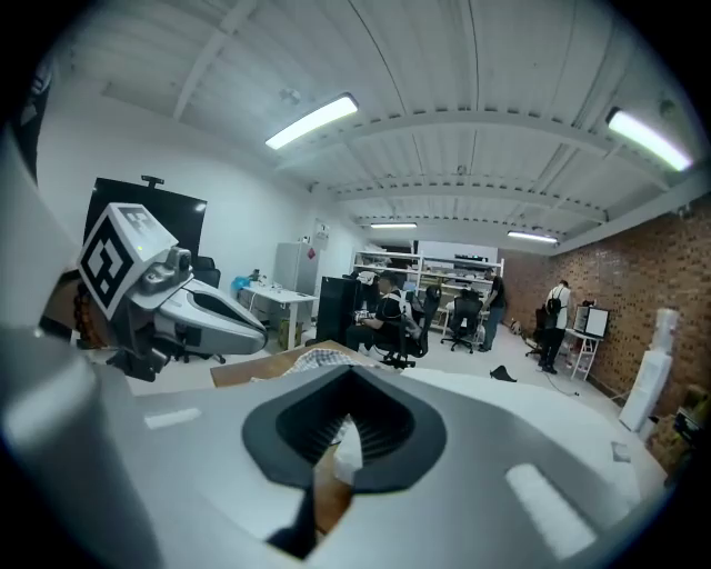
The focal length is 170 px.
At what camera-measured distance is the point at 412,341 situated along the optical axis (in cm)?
175.0

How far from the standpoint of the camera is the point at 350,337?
1803mm

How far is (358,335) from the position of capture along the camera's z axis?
5.875 feet

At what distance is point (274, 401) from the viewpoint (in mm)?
72

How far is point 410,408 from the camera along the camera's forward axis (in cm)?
7.4

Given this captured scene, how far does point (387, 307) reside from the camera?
1.783m
